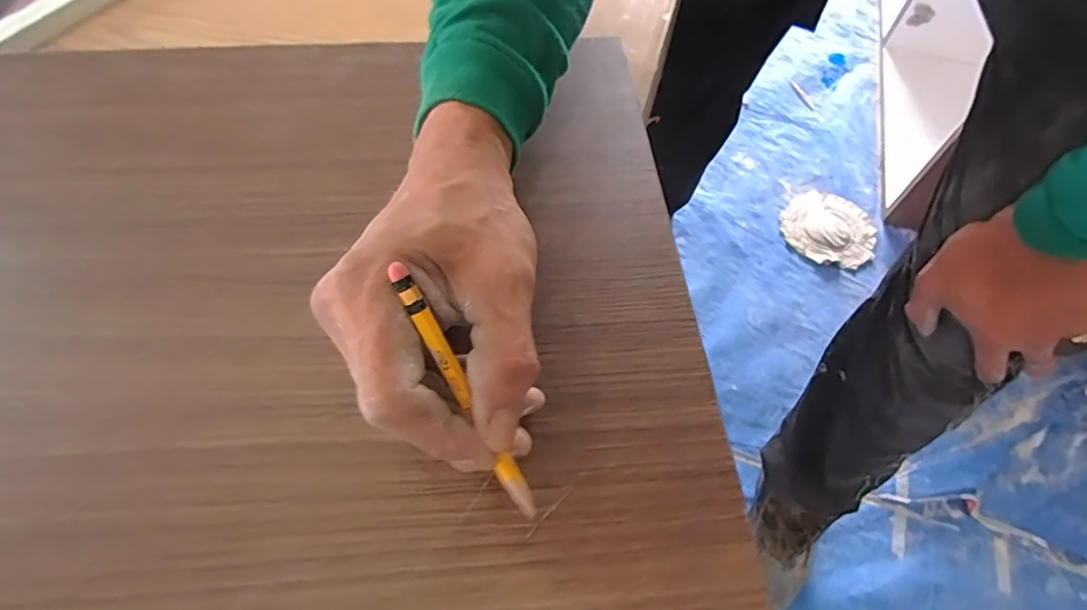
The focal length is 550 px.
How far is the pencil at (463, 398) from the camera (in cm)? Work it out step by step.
Opposite edges: (393, 264), (533, 518)
True span parallel to the image plane ~ 11.4 cm
Apparent span = sqrt((533 - 393)**2 + (518 - 264)**2) = 290 px
Depth = focal length * true span / apparent span = 550 * 11.4 / 290 = 21.6 cm
